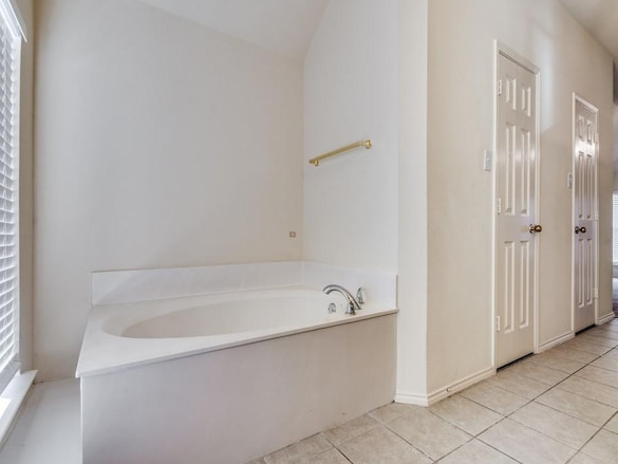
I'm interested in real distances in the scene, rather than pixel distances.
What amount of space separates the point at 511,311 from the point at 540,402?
1.89ft

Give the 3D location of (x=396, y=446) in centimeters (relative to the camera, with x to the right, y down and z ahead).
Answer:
(36, 88, 128)

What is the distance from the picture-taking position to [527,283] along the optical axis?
212cm

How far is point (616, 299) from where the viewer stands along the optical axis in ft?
13.2

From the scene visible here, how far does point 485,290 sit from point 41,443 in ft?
7.25

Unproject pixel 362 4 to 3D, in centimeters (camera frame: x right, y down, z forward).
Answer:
(33, -137, 189)

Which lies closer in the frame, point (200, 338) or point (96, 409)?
point (96, 409)

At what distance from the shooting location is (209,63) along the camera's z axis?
81.4 inches

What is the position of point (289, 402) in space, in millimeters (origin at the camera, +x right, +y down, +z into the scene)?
(-78, 705, 1300)

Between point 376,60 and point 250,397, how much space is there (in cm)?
180

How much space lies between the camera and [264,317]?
202cm

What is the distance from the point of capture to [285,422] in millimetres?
1290

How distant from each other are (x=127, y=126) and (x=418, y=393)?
2156mm

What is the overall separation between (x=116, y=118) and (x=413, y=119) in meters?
1.64

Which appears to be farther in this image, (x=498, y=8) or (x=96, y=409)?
(x=498, y=8)

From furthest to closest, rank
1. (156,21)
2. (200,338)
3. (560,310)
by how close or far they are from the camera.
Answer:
(560,310) → (156,21) → (200,338)

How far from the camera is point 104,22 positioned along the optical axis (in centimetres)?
176

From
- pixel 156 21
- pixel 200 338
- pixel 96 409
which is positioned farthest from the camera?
pixel 156 21

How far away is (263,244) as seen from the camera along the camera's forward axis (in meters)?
2.31

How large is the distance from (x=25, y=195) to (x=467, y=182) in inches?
88.8

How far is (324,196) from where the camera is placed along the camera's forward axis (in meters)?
2.24

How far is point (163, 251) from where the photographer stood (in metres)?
1.93

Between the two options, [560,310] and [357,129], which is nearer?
[357,129]
